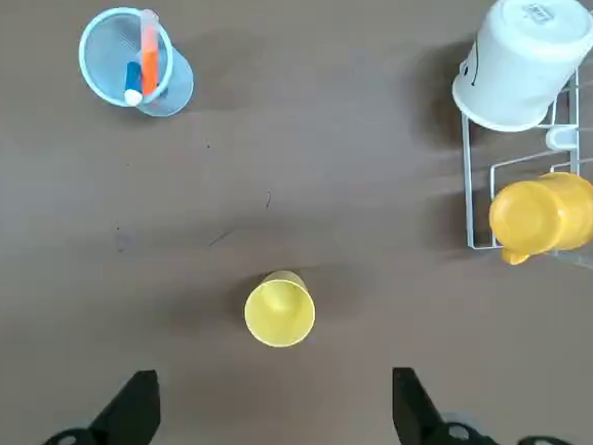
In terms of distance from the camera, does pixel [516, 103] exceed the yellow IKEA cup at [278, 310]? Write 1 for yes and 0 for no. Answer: 0
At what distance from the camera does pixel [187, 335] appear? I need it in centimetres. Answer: I'd estimate 51.3 centimetres.
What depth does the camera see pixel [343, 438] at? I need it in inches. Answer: It's roughly 20.8 inches from the lens.
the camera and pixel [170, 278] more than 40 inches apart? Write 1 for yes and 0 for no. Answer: 0
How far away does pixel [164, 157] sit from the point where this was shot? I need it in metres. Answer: Estimated at 0.485 metres.
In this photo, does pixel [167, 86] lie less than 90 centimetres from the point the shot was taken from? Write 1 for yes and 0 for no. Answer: 1
